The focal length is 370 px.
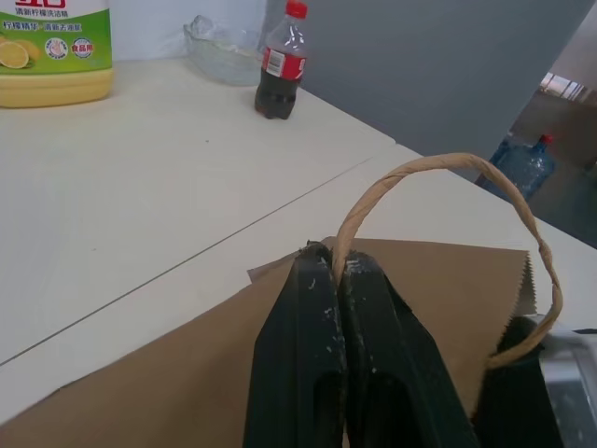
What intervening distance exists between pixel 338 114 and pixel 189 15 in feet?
1.03

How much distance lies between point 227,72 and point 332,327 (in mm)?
615

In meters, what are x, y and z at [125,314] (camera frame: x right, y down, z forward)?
(-0.119, 0.061, 0.255)

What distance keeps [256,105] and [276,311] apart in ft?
1.74

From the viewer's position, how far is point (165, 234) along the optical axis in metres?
0.32

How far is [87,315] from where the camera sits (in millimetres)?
248

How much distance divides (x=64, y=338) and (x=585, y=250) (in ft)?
1.95

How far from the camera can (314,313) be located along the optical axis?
0.07 meters

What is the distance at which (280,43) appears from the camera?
491mm

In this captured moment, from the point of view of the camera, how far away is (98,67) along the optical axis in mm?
443

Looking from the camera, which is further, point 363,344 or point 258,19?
point 258,19

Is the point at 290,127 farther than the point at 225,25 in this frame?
No

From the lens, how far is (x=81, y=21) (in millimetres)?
400

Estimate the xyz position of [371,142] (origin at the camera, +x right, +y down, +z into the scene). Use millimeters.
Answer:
(119, -134, 589)

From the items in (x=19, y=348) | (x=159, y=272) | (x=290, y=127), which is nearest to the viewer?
(x=19, y=348)

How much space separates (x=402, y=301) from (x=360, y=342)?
0.02 m

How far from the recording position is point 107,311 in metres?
0.25

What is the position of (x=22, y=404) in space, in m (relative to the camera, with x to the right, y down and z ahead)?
(-0.149, 0.097, 0.199)

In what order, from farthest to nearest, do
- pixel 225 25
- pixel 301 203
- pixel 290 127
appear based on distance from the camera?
pixel 225 25, pixel 290 127, pixel 301 203

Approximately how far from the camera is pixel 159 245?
0.31 meters

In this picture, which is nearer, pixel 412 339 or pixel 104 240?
pixel 412 339

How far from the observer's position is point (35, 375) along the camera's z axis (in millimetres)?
211

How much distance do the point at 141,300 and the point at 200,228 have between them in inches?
3.65
